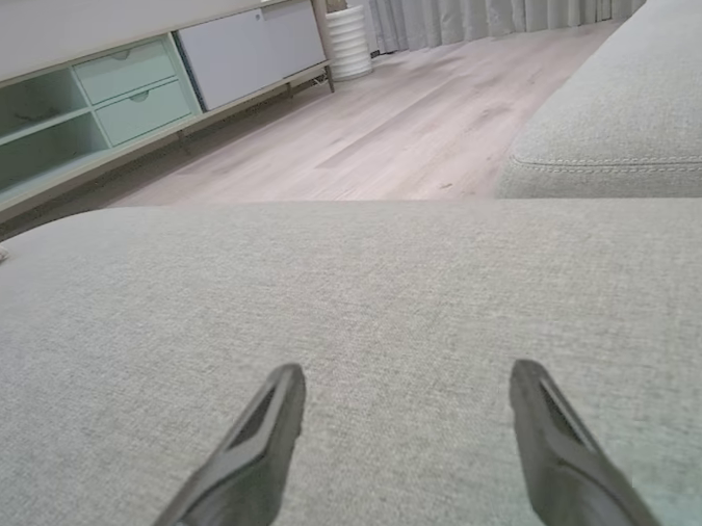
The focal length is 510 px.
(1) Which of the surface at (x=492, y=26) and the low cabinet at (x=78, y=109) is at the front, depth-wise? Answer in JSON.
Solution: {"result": "low cabinet at (x=78, y=109)"}
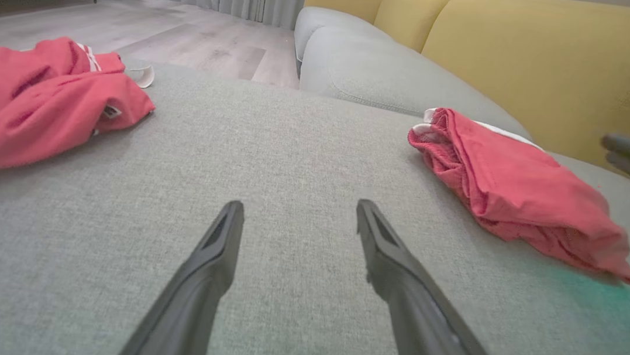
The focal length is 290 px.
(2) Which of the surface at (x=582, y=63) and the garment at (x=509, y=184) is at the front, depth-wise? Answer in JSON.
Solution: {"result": "garment at (x=509, y=184)"}
